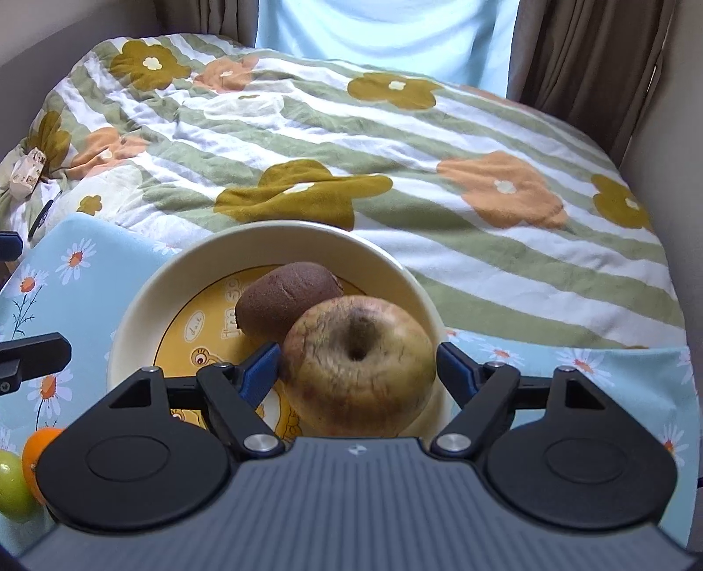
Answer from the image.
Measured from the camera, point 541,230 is 54.6 centimetres away.
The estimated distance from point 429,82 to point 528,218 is 59.8 centimetres.
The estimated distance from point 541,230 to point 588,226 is 14.9 centimetres.
